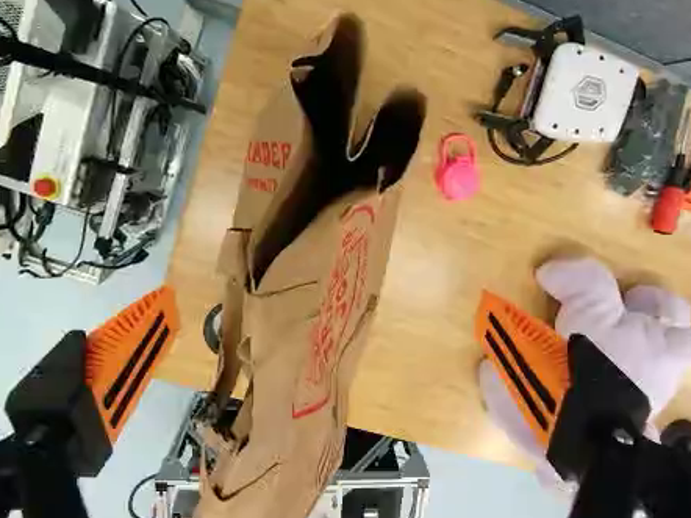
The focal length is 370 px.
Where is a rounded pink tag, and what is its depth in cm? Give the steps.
Location: (458, 180)
Edge pixels: (457, 133), (457, 199)
Apparent span = 199 − 133 = 66 px
Real span ≈ 8.4 cm
Distance from the camera = focal length × real span ÷ apparent span = 370 × 8.4 ÷ 66 = 47.1 cm
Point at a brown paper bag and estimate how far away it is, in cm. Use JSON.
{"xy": [280, 337], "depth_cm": 19.2}
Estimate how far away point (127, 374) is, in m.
0.134
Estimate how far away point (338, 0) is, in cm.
43.2
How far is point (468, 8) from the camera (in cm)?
44.4
